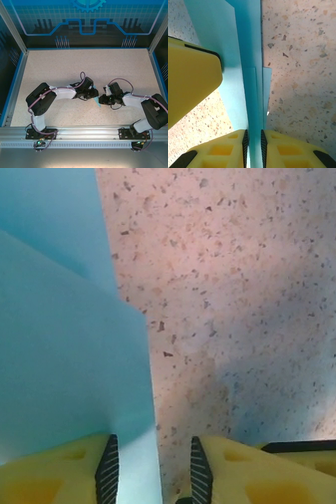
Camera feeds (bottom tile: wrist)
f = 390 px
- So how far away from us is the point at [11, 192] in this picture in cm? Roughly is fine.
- About 9 cm
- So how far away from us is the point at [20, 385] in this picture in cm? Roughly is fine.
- About 10 cm
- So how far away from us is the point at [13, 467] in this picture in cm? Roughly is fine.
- About 7 cm
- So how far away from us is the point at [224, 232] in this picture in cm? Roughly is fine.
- About 13 cm
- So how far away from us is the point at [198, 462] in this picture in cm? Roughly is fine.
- About 9 cm
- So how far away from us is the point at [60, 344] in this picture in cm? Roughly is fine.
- About 10 cm
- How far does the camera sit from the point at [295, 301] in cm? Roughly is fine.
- About 17 cm
